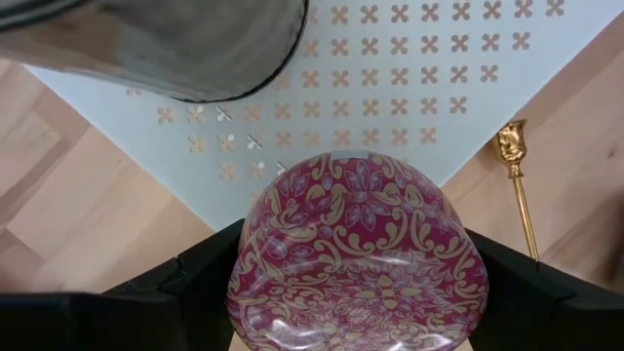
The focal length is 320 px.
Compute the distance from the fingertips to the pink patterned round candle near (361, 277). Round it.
4 cm

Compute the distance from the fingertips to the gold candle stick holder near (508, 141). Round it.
21 cm

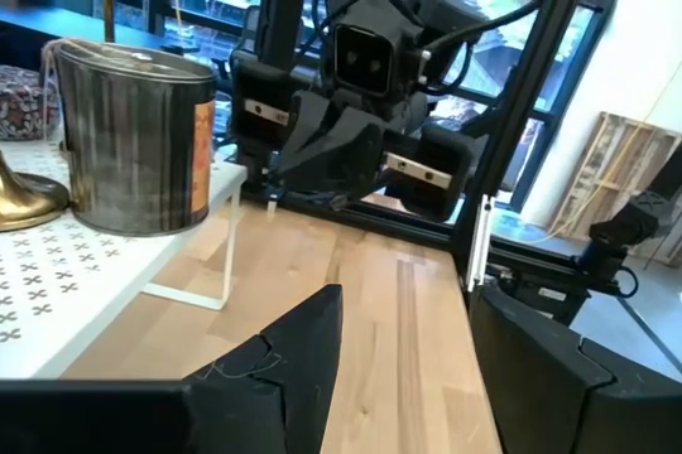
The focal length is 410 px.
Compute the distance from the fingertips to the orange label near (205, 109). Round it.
18 cm

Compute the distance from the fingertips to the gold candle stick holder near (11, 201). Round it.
23 cm

